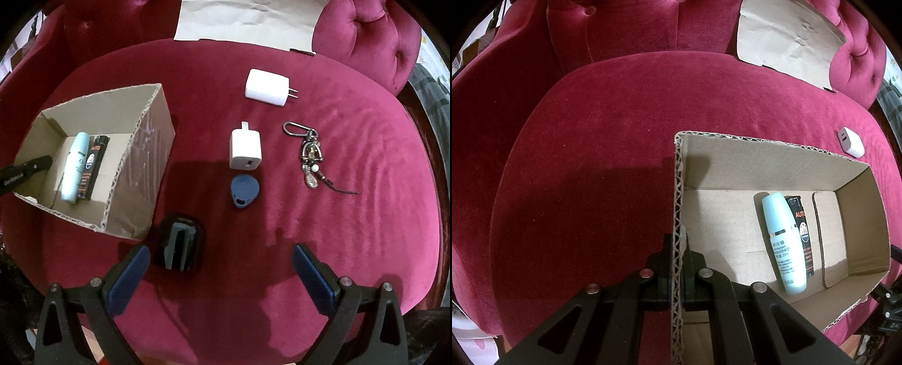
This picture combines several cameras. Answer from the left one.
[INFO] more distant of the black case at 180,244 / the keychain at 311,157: keychain
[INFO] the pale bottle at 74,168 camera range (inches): 5.4
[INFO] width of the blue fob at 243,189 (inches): 1.1
